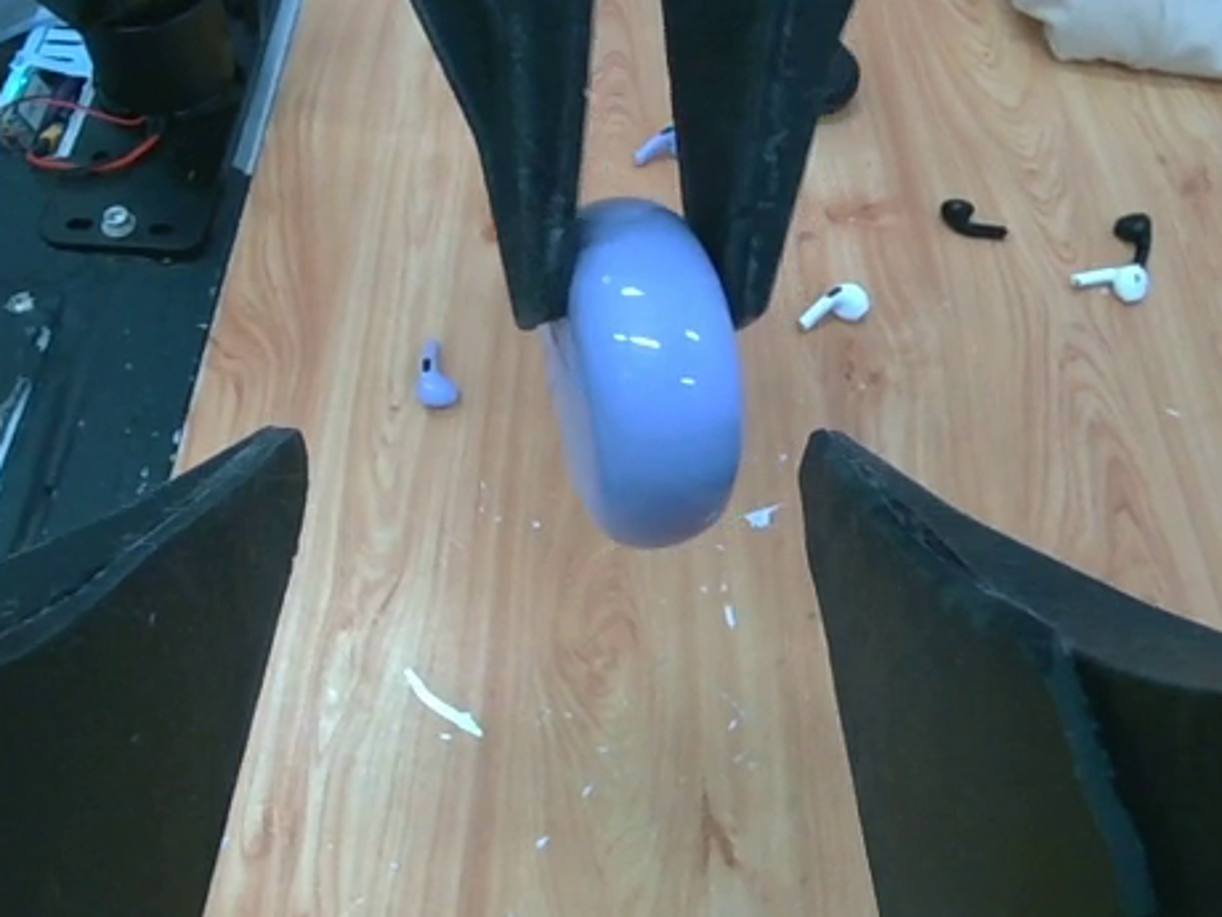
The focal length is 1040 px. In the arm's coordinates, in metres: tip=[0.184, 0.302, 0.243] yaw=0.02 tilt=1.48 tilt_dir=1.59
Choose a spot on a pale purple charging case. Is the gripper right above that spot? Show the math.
Pale purple charging case: pixel (641, 354)
Where the gripper would land: (550, 456)
Offset right in the image ≈ 0.009 m
Offset up in the image ≈ -0.001 m
Image right, in the arm's axes = (cos(yaw), sin(yaw)) = (cos(0.02), sin(0.02)) = (1.000, 0.020)
Image up, in the arm's axes = (-sin(yaw), cos(yaw)) = (-0.020, 1.000)
Move = offset right × image right + offset up × image up = 0.009 × (1.000, 0.020) + (-0.001) × (-0.020, 1.000) = (0.009, -0.001) m
New position = tip + move = (0.184, 0.302) + (0.009, -0.001) = (0.193, 0.301) m
Length of the move = √(0.009² + (-0.001)²) = 0.009 m
Lined up (within 0.02 m)? 0.009 < 0.02, so yes
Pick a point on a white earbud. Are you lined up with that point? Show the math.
White earbud: pixel (848, 301)
Where the gripper would land: (550, 456)
Offset right in the image ≈ 0.139 m
Offset up in the image ≈ 0.195 m
Image right, in the arm's axes = (cos(yaw), sin(yaw)) = (cos(0.02), sin(0.02)) = (1.000, 0.020)
Image up, in the arm's axes = (-sin(yaw), cos(yaw)) = (-0.020, 1.000)
Move = offset right × image right + offset up × image up = 0.139 × (1.000, 0.020) + 0.195 × (-0.020, 1.000) = (0.135, 0.198) m
New position = tip + move = (0.184, 0.302) + (0.135, 0.198) = (0.319, 0.500) m
Length of the move = √(0.135² + 0.198²) = 0.240 m
Lined up (within 0.02 m)? 0.240 ≥ 0.02, so no
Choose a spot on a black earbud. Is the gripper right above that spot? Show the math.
Black earbud: pixel (960, 213)
Where the gripper would land: (550, 456)
Offset right in the image ≈ 0.201 m
Offset up in the image ≈ 0.252 m
Image right, in the arm's axes = (cos(yaw), sin(yaw)) = (cos(0.02), sin(0.02)) = (1.000, 0.020)
Image up, in the arm's axes = (-sin(yaw), cos(yaw)) = (-0.020, 1.000)
Move = offset right × image right + offset up × image up = 0.201 × (1.000, 0.020) + 0.252 × (-0.020, 1.000) = (0.196, 0.256) m
New position = tip + move = (0.184, 0.302) + (0.196, 0.256) = (0.380, 0.558) m
Length of the move = √(0.196² + 0.256²) = 0.322 m
Lined up (within 0.02 m)? 0.322 ≥ 0.02, so no
